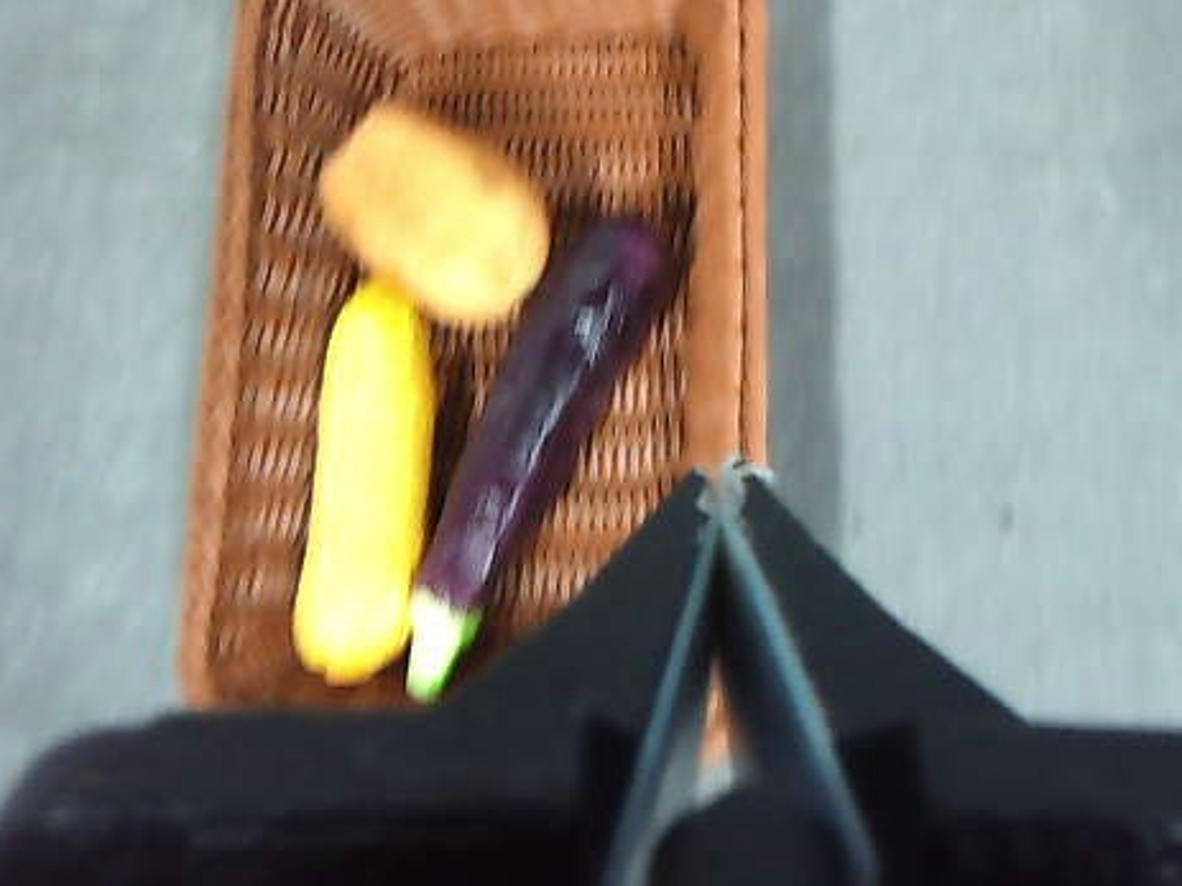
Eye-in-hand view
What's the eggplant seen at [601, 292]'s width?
3.7 centimeters, roughly.
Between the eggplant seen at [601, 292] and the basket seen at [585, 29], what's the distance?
About 12.3 centimeters.
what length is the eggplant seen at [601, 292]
around 16.0 centimeters
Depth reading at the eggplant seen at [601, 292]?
39.0 centimeters.
